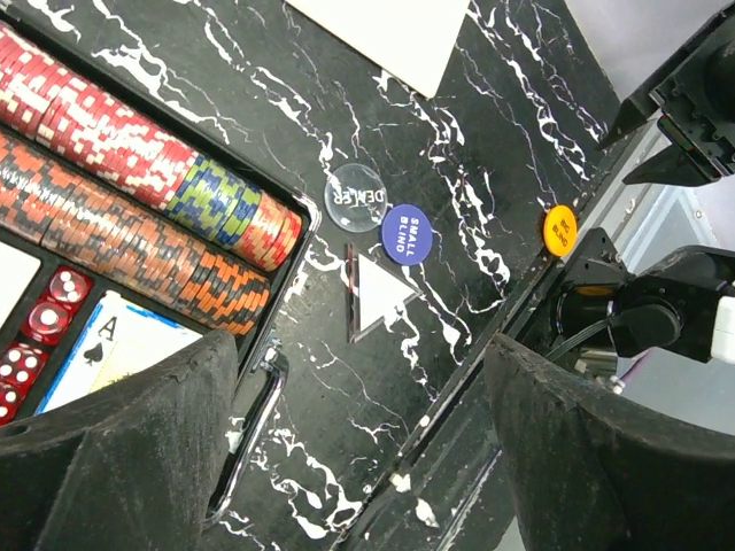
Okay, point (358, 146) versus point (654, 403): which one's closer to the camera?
Point (358, 146)
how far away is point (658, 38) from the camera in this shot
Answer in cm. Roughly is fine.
51 centimeters
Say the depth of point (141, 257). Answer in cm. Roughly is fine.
25 centimeters
